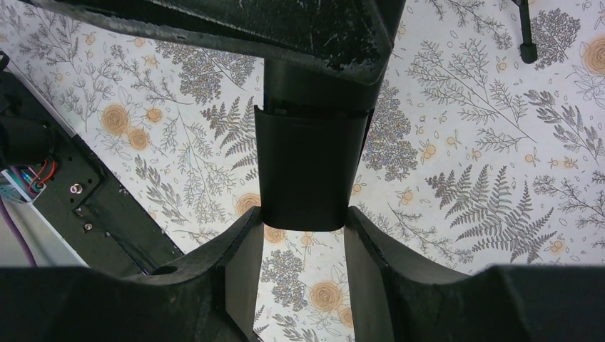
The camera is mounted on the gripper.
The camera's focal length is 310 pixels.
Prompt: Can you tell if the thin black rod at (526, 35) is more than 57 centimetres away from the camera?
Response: nope

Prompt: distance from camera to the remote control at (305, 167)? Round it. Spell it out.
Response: twelve centimetres

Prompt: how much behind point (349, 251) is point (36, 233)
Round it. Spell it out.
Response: thirty-five centimetres

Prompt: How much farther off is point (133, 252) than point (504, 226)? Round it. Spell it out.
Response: six centimetres

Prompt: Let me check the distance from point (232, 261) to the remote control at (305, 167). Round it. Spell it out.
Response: five centimetres

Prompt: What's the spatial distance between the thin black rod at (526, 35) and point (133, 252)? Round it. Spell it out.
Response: fifty-four centimetres

